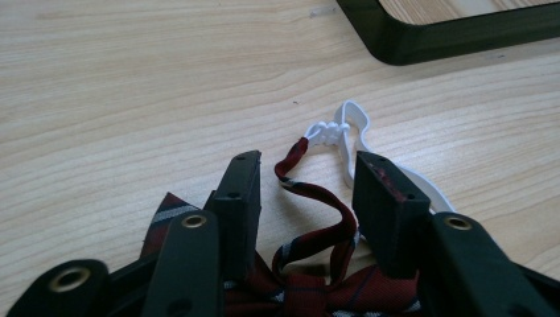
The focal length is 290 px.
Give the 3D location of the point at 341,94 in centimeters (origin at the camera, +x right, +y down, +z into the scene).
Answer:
(3.8, -3.9, 17.5)

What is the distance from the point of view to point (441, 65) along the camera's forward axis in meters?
0.191

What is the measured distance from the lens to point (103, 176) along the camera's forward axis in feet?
0.460

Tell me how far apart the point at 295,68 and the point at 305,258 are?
12.4 cm

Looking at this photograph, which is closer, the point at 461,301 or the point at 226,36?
the point at 461,301

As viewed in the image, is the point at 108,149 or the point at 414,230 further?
the point at 108,149

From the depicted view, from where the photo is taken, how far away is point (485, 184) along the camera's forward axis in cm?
14.8

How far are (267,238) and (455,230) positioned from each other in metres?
0.083

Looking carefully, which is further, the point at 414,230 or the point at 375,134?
the point at 375,134

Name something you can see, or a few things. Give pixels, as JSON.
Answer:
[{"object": "dark-red striped fabric bow tie", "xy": [316, 283]}]

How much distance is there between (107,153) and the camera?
14.7 centimetres

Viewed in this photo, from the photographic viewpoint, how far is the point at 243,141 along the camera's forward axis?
15.4 cm

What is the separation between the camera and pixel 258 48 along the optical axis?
191mm

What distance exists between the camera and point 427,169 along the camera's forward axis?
15.1cm

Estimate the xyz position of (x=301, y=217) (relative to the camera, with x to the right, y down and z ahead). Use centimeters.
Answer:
(1.1, 2.8, 13.5)

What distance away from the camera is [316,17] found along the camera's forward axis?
0.690 feet

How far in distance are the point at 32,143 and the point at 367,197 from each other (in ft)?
0.549

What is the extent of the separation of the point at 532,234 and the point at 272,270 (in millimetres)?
130
